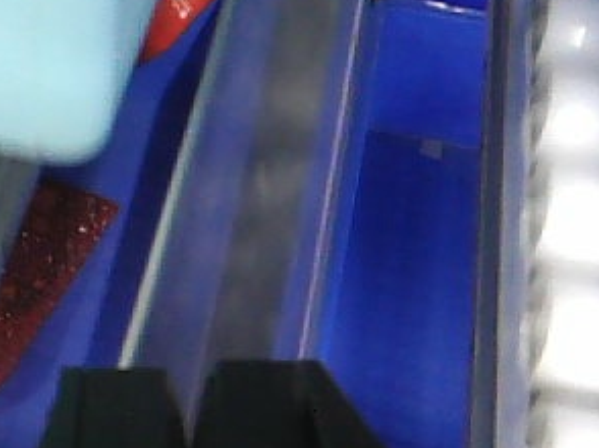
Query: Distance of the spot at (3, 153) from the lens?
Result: ~0.247 meters
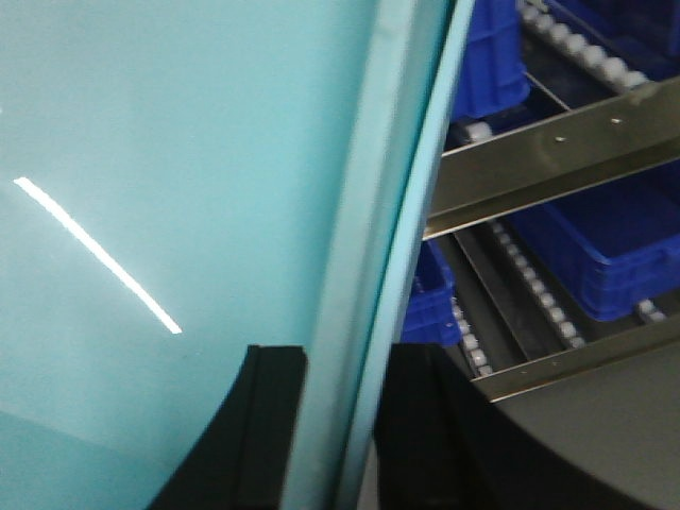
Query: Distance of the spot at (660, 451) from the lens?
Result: ~0.966 meters
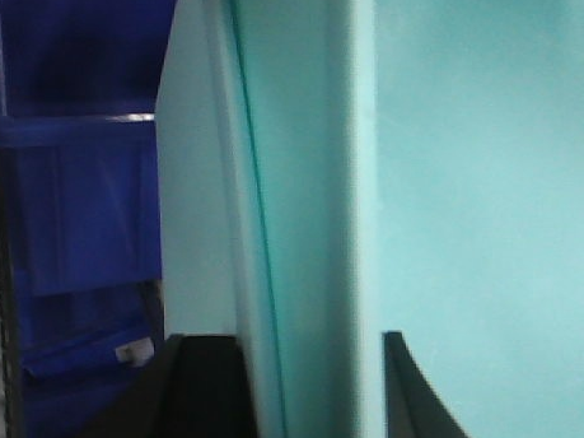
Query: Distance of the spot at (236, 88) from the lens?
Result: ~0.121 meters
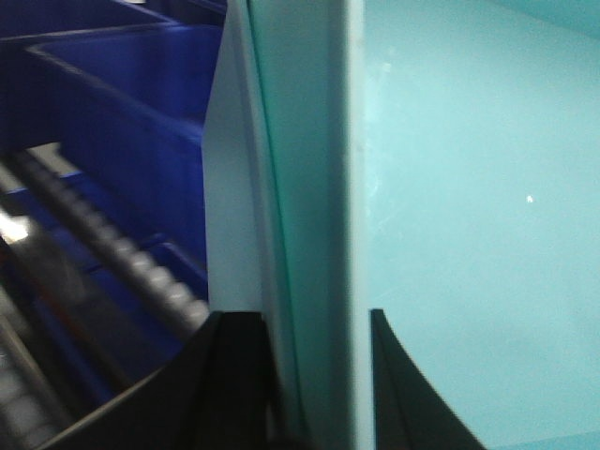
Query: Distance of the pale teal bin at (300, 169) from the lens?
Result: ~0.096 meters
